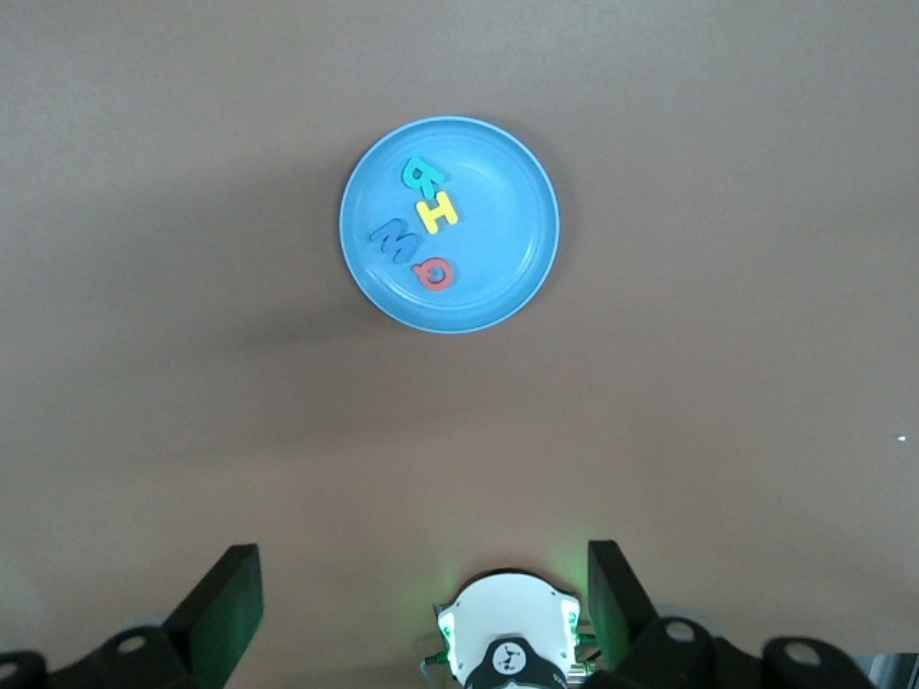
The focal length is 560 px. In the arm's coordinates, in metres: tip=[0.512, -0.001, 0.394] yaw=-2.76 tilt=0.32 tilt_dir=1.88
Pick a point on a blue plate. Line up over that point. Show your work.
Blue plate: pixel (448, 221)
Going straight down, the gripper lands at: (454, 232)
Gap right in the picture ≈ -0.006 m
Gap up in the picture ≈ 0.010 m
Picture right, in the arm's axes = (cos(yaw), sin(yaw)) = (cos(-2.76), sin(-2.76)) = (-0.928, -0.372)
Picture up, in the arm's axes = (-sin(yaw), cos(yaw)) = (0.372, -0.928)
Move = gap right * picture right + gap up * picture up = -0.006 * (-0.928, -0.372) + 0.010 * (0.372, -0.928) = (0.009, -0.007) m
Goal = tip + move = (0.512, -0.001) + (0.009, -0.007) = (0.521, -0.008) m
Distance to move = sqrt(0.009^2 + (-0.007)^2) = 0.011 m
Lined up already (within 0.02 m)? 0.011 < 0.02, so yes
